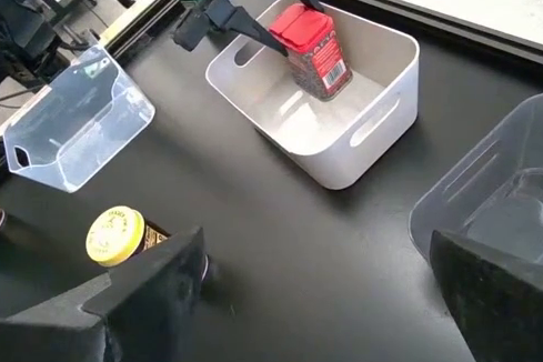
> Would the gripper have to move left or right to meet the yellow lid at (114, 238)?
Left.
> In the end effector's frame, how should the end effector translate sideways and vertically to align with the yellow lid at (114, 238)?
Left 0.150 m, then down 0.088 m.
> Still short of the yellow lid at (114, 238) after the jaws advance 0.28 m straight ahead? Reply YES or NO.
NO.
